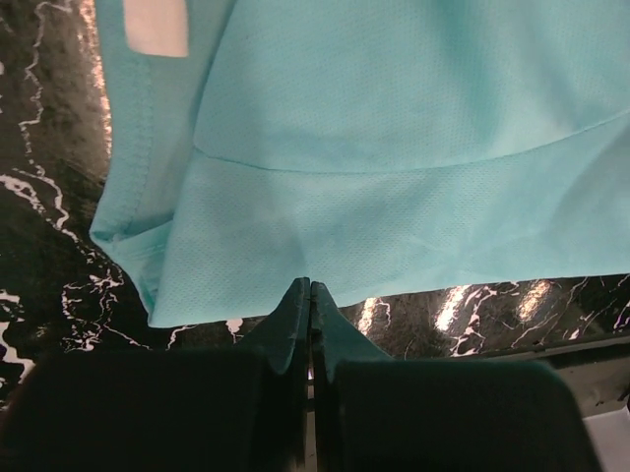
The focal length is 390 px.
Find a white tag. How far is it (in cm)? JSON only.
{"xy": [156, 24], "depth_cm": 10.9}
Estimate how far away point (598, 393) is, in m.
0.405
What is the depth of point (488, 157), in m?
0.160
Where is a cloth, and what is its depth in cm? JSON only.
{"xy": [370, 147], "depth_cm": 14.7}
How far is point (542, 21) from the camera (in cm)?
13.5
